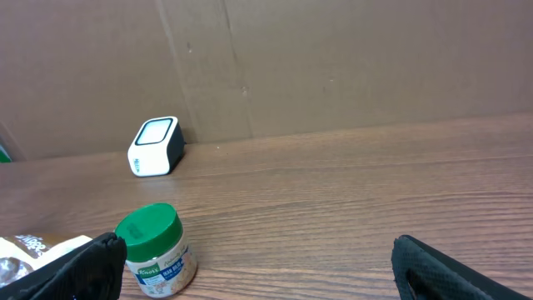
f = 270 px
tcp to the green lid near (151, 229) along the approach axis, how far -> That'd be 5.7 in.
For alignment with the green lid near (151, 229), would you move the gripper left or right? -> I'd say left.
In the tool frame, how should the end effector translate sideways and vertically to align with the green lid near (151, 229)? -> Go 4.6 in left and 4.7 in down.
